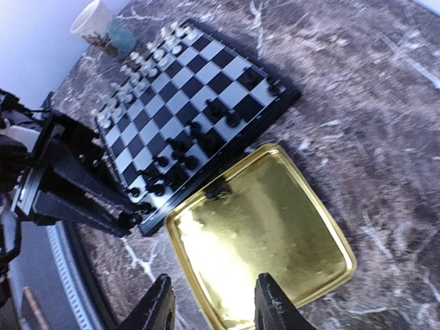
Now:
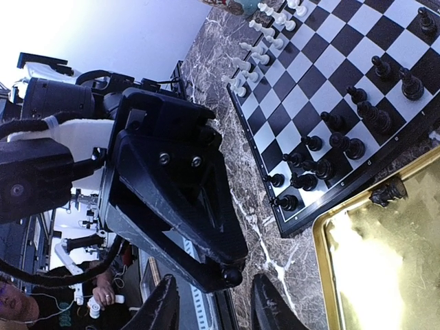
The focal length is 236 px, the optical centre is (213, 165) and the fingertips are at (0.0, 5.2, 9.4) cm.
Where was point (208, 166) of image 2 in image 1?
[101, 168]
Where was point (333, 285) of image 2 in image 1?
[190, 266]
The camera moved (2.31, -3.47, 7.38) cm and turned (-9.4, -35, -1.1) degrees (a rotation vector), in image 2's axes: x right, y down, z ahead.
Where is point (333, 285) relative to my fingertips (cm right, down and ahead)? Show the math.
Match in image 1: (190, 266)
Lens distortion: too large to triangulate
Depth ≈ 18.6 cm
Right of the camera ≈ 11.5 cm
Down from the camera ≈ 11.5 cm
From the fingertips = (right, down, depth) - fingertips = (11.5, 11.5, 18.6) - (0.0, 5.2, 9.4) = (11.5, 6.3, 9.2) cm
Between the fingers? no
